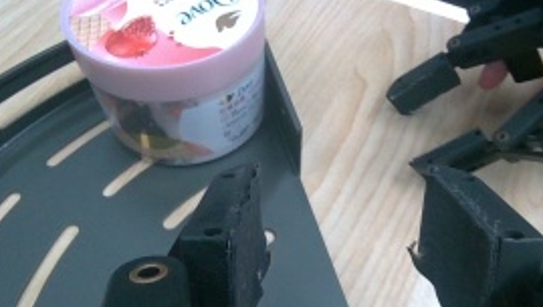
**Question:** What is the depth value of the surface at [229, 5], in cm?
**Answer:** Along the camera's viewing axis, the surface at [229, 5] is 22.0 cm out.

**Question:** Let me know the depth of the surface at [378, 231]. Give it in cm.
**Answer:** Along the camera's viewing axis, the surface at [378, 231] is 22.1 cm out.

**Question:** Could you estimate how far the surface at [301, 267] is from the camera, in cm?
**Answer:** In this image, the depth of the surface at [301, 267] is roughly 20.9 cm.

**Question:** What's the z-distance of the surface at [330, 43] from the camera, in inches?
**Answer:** Along the camera's viewing axis, the surface at [330, 43] is 12.5 in out.

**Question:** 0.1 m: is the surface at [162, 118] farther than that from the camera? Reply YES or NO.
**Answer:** YES.

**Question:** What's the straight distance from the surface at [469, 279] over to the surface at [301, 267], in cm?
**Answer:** The 3D distance between the surface at [469, 279] and the surface at [301, 267] comes to 13.7 cm.

